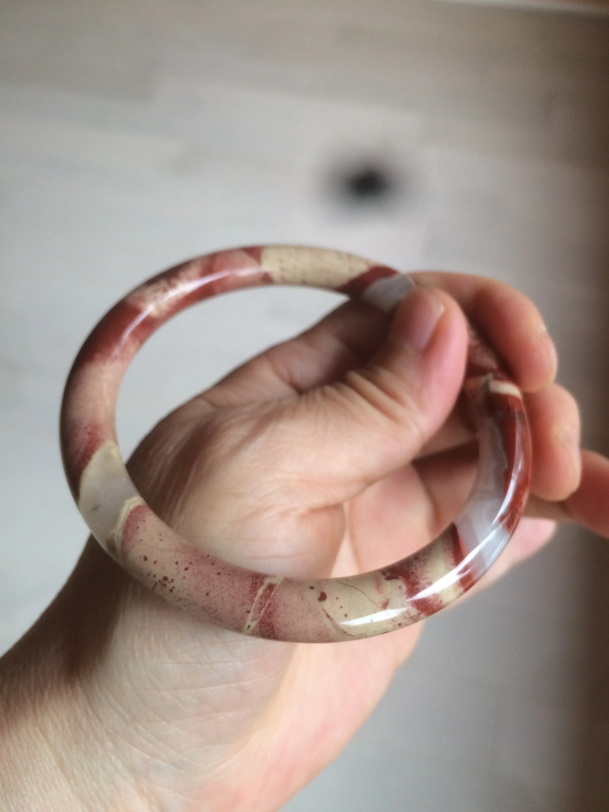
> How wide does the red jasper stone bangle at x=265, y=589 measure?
about 7.2 centimetres
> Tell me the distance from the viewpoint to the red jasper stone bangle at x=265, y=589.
about 16.5 centimetres
